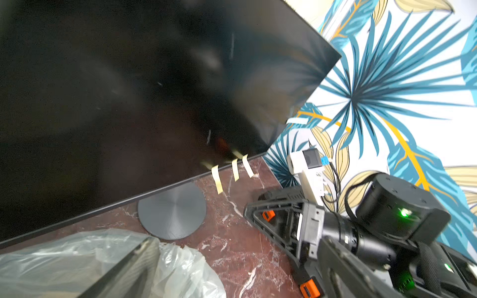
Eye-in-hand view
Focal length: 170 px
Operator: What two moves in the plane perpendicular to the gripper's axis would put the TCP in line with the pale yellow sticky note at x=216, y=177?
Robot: Move the gripper 5.9 cm left and 17.9 cm down.
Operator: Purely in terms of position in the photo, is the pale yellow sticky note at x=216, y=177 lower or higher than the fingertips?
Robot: In the photo, the pale yellow sticky note at x=216, y=177 appears higher than the fingertips.
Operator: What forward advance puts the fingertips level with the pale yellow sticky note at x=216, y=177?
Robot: Around 30.4 cm to go.
